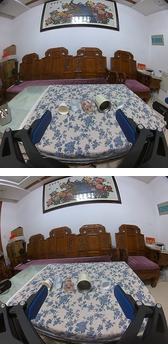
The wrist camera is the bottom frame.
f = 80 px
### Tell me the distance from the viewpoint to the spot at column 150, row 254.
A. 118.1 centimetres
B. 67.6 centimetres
A

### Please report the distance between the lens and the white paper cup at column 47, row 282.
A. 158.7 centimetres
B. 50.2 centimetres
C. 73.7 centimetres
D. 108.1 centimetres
B

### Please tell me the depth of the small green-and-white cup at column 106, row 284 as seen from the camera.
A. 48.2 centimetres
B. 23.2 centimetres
A

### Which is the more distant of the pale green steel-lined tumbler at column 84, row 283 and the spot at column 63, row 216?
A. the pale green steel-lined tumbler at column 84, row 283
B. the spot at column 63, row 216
B

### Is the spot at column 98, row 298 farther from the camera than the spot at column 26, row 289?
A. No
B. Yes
A

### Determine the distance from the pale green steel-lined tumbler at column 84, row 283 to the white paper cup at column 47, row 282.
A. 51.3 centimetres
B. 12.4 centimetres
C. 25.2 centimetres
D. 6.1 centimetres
C

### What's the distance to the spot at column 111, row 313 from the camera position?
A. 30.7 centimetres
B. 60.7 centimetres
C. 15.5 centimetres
A

